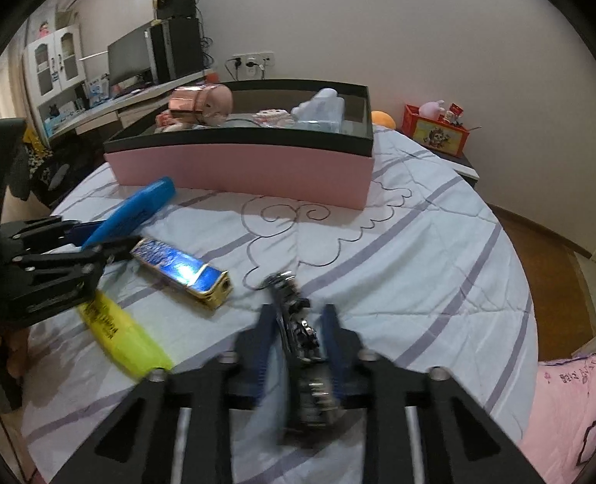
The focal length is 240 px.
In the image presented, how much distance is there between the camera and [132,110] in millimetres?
793

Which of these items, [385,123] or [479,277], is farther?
[385,123]

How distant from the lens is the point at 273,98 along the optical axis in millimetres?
325

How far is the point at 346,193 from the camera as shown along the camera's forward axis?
0.17 meters

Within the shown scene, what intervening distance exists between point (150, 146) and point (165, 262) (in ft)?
0.40

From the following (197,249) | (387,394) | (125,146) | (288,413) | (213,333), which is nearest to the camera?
(387,394)

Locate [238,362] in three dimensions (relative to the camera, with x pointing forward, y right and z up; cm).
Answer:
(7.0, -2.0, -4.0)

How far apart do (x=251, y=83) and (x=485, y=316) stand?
41.3 centimetres

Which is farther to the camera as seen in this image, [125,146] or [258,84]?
[258,84]

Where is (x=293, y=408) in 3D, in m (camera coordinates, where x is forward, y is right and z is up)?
(0.082, -0.002, -0.069)

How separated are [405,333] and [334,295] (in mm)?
44

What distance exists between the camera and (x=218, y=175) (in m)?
0.18

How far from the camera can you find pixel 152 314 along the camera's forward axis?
11.6cm

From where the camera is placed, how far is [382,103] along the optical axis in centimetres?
106.8

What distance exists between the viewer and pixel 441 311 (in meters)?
0.12

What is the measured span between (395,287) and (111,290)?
0.607 feet

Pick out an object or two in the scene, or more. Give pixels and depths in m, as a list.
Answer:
- striped quilt (417, 258): 0.141 m
- yellow highlighter (123, 335): 0.091 m
- black hair clip (298, 327): 0.104 m

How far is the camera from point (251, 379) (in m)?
0.07
